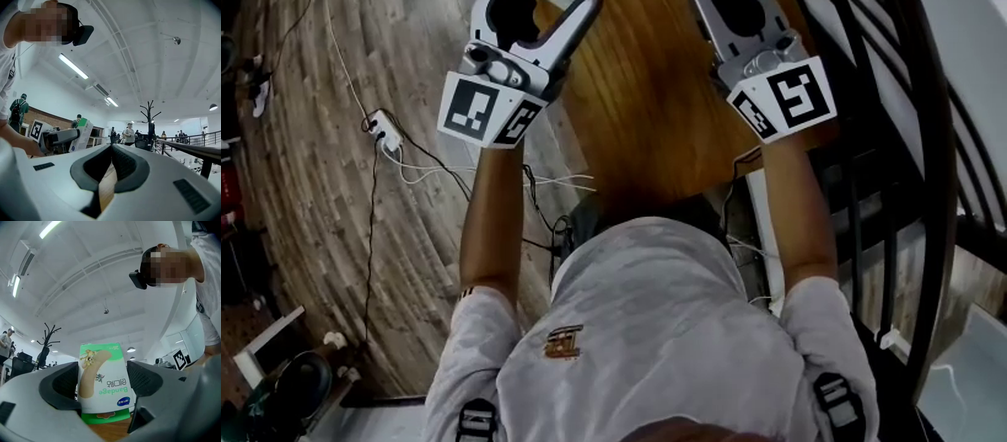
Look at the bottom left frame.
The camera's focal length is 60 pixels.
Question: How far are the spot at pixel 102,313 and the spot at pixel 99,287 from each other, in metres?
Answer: Roughly 0.800 metres

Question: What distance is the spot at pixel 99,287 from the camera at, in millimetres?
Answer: Roughly 1437 millimetres

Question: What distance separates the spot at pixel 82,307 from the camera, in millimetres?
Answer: Roughly 1822 millimetres

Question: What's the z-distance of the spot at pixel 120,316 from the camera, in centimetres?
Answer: Roughly 216.6 centimetres

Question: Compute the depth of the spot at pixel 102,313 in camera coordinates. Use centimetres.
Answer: Roughly 205.6 centimetres

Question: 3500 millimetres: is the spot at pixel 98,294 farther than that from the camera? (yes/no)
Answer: No

